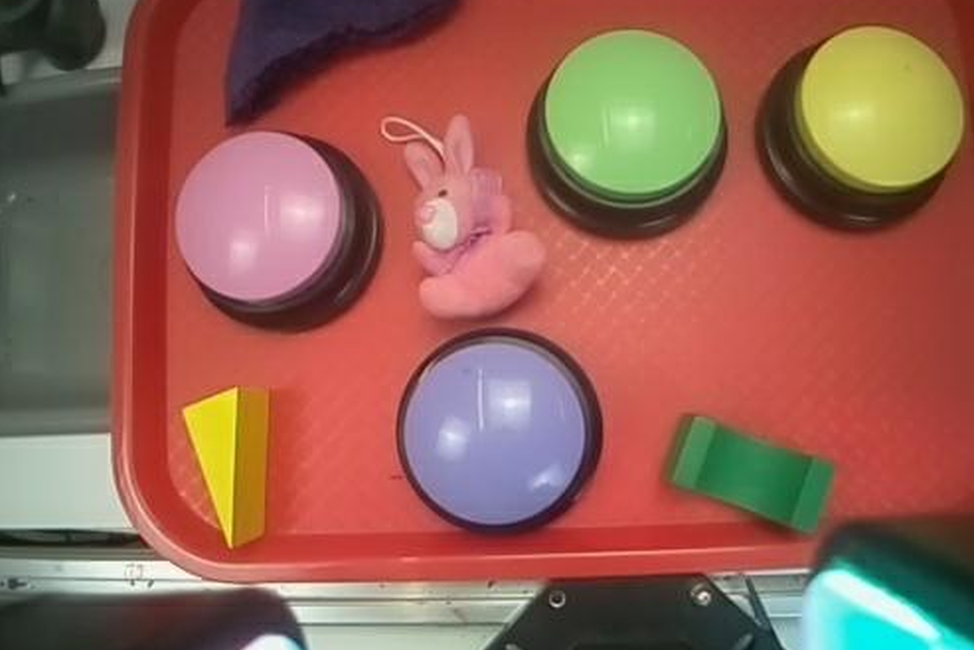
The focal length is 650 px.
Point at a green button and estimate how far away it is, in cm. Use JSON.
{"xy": [633, 117], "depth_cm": 25.4}
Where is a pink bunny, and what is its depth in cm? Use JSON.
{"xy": [481, 265], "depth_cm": 25.6}
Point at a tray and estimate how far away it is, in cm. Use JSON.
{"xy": [884, 354], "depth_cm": 28.9}
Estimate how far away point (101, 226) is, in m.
0.29
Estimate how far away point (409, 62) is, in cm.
29.2
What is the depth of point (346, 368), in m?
0.28
